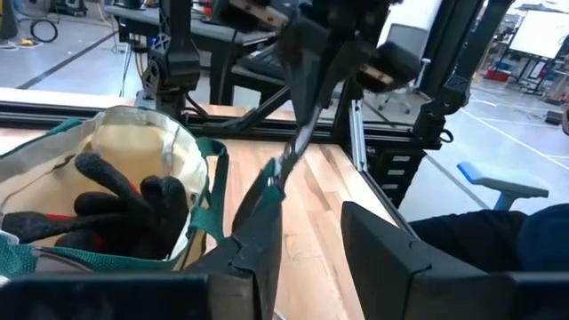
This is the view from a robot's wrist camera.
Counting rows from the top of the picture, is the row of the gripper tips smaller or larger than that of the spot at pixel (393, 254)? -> smaller
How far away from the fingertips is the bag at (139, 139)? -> around 8 inches
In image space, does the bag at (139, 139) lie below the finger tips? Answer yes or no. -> no
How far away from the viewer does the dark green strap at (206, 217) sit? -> around 8 inches
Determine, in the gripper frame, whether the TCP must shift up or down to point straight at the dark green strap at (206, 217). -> down
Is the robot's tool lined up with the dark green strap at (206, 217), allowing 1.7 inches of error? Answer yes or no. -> no
